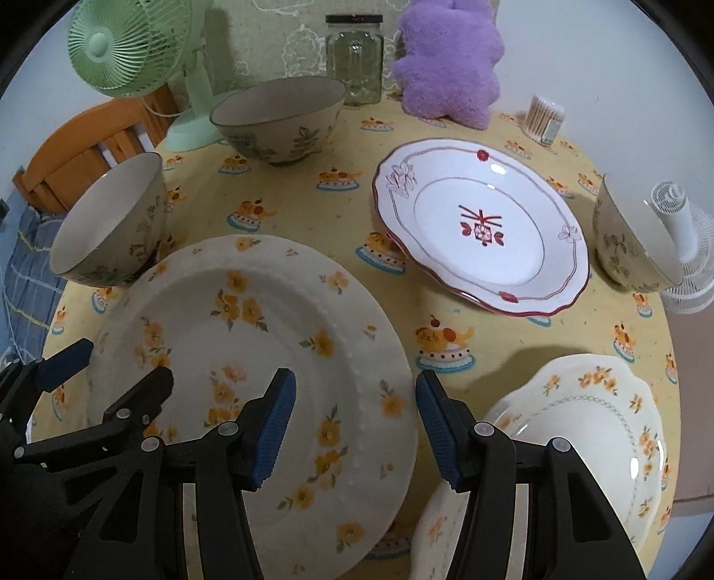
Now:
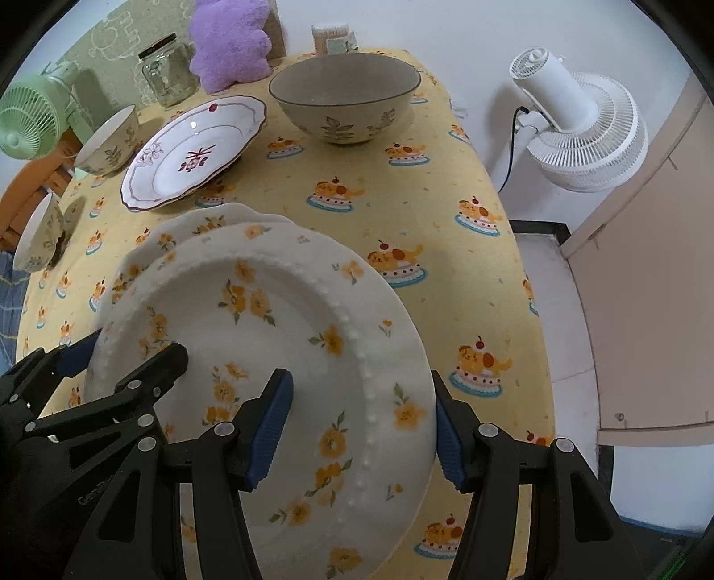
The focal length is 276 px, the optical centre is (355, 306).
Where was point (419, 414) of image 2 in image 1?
moved
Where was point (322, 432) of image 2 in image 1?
moved
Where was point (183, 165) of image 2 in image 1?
[466, 228]
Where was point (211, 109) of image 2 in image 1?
[479, 156]
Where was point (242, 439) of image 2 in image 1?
on the gripper
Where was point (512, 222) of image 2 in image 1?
hidden
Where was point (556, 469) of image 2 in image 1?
on the gripper
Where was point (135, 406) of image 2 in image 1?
on the gripper
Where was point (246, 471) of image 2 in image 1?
on the gripper
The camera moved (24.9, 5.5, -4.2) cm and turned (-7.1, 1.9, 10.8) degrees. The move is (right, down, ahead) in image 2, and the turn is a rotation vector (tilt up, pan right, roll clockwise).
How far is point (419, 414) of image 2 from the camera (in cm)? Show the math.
Same point in image 1: it moved, so can't triangulate
Estimated depth ≈ 9.0 cm
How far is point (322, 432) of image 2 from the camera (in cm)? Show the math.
Same point in image 1: it moved, so can't triangulate
Estimated depth ≈ 11.2 cm
